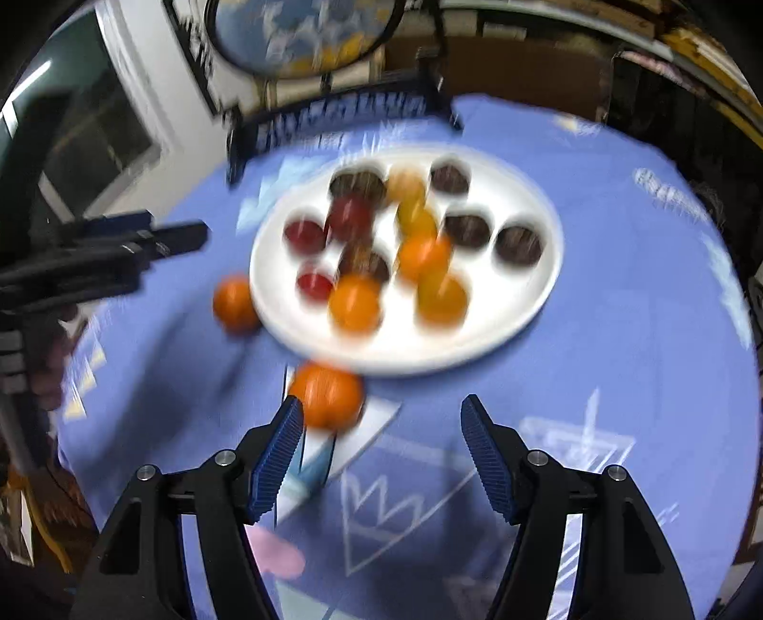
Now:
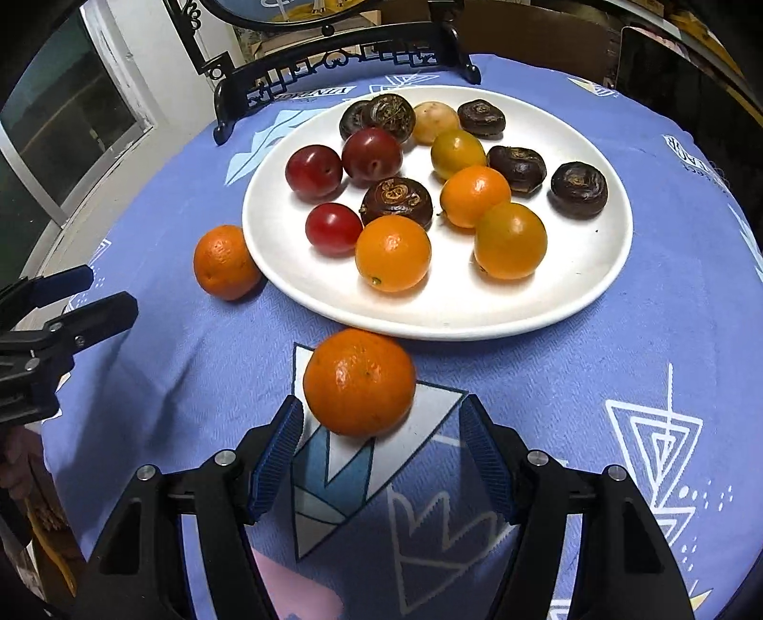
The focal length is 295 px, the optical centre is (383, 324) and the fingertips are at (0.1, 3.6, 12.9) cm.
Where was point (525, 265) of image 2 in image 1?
[450, 316]
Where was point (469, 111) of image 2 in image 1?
[437, 175]
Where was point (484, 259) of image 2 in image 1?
[421, 309]
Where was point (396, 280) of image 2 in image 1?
[353, 324]
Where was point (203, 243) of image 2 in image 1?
[219, 289]
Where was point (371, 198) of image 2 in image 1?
[346, 255]
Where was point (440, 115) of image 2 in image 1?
[407, 184]
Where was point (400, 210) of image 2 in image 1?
[365, 266]
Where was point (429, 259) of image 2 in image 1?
[378, 310]
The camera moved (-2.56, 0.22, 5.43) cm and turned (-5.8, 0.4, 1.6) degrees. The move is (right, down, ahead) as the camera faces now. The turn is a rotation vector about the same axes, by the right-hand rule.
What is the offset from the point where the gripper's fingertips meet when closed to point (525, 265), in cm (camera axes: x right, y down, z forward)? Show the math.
Same point in image 1: (450, 316)
Lens distortion: too large to triangulate
Depth by eye ≈ 12.2 cm
Right of the camera ≈ 6.5 cm
Down from the camera ≈ -2.7 cm
Offset = (right, down, depth) − fingertips = (6.5, -2.7, 12.2) − (0.1, 3.6, 12.9) = (6.4, -6.3, -0.7) cm
Is that point where the fingertips would close? no
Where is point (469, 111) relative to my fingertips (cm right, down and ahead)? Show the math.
Same point in image 1: (437, 175)
Lens distortion: too large to triangulate
Depth by eye ≈ 19.0 cm
Right of the camera ≈ 7.1 cm
Down from the camera ≈ -17.8 cm
Offset = (right, down, depth) − fingertips = (7.1, -17.8, 19.0) − (0.1, 3.6, 12.9) = (7.0, -21.4, 6.1) cm
Is that point where the fingertips would close? no
